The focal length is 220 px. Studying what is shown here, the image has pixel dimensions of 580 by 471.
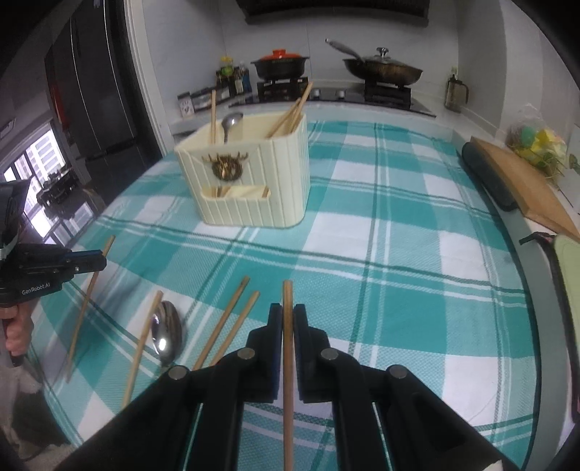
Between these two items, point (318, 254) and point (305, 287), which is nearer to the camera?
point (305, 287)

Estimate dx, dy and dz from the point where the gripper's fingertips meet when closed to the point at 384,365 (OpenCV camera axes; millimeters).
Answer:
(85, 64, 34)

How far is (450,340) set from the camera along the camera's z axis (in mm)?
162

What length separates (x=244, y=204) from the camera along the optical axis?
27.1 cm

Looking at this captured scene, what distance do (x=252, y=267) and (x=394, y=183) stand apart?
27.9 centimetres

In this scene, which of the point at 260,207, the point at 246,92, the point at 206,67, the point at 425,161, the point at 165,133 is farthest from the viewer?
the point at 246,92

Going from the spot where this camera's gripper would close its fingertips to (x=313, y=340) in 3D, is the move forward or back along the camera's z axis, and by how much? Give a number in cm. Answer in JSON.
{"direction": "back", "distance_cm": 4.8}

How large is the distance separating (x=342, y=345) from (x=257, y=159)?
202 millimetres

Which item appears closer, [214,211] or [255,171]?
[255,171]

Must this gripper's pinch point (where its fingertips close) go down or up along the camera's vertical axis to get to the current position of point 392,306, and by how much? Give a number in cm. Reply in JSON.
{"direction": "down", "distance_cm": 2.0}

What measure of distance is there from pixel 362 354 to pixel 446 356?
0.288 ft

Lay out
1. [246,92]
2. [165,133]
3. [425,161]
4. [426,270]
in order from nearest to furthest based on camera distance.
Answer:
[426,270]
[425,161]
[165,133]
[246,92]

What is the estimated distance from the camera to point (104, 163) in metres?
0.914

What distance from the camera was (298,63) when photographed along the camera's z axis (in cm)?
65.1

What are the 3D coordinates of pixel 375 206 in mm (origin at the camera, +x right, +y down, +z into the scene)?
(130, -64, 302)

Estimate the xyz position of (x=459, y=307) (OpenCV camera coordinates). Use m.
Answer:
(0.188, 0.061, 0.182)

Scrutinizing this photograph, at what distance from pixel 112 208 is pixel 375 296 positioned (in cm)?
56.4

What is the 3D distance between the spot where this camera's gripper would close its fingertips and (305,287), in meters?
0.102

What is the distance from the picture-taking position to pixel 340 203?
1.035 ft

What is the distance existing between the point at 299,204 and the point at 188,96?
792 millimetres

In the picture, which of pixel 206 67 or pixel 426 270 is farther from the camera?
pixel 206 67

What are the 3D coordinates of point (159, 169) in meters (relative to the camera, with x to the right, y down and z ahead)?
(-0.349, -0.224, 0.513)

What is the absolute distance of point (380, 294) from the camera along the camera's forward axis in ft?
0.694

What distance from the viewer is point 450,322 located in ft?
0.571

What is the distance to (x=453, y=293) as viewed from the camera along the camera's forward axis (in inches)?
7.64

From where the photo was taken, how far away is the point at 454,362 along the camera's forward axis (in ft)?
0.479

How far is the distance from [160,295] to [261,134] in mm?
270
